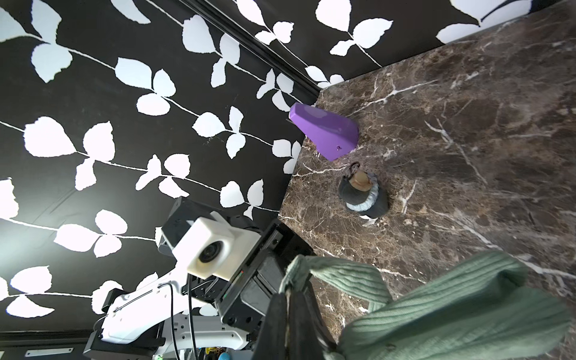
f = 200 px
range to the purple wedge = 54cm
camera-to-spot at pixel (410,62) distance = 50cm
the spot at pixel (55,162) observed depth = 55cm
